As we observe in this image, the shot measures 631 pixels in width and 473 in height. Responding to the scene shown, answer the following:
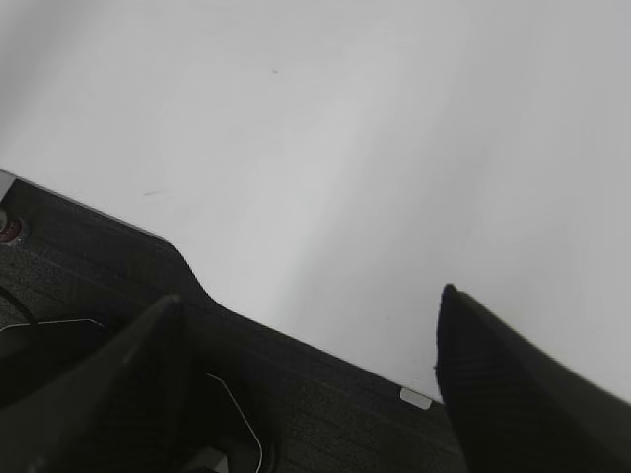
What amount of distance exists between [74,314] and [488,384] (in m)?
1.099

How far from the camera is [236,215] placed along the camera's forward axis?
314mm

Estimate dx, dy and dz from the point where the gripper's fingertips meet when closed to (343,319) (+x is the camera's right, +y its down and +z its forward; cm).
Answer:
(1.7, 3.6, 17.4)

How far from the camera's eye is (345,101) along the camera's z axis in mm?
341

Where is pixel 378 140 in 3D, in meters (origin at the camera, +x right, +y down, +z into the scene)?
(0.041, -0.054, 0.332)

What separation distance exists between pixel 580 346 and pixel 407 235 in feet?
0.396

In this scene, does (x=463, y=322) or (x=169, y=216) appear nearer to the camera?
(x=463, y=322)

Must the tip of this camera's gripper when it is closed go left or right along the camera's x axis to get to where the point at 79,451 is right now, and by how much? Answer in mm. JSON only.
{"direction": "left", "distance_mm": 31}

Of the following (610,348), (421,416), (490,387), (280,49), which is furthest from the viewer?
(421,416)

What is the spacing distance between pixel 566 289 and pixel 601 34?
0.649 feet

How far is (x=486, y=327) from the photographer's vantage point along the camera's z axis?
0.323ft

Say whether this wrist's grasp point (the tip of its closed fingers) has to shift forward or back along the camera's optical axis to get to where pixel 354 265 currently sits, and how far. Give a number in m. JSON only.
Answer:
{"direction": "forward", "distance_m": 0.184}

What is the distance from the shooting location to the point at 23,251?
1070 mm

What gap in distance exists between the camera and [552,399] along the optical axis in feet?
0.245

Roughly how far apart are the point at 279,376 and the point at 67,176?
758mm

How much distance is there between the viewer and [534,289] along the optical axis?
30.2cm

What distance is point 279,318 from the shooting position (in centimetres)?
29.5

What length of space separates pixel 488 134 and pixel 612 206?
9.2 centimetres

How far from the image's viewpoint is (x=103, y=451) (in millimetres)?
73

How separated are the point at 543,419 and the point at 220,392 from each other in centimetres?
95.3

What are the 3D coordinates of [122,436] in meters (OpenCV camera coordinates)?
(-0.032, 0.036, 0.081)

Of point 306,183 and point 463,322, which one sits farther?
point 306,183

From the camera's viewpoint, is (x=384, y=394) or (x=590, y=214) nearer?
(x=590, y=214)

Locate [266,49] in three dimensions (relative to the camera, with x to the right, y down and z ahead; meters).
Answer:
(-0.037, -0.123, 0.353)

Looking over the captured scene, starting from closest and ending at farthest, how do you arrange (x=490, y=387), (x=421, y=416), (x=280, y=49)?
(x=490, y=387) → (x=280, y=49) → (x=421, y=416)

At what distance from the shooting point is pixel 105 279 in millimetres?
1051

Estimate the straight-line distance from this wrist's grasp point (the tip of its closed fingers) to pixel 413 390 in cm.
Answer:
19.1
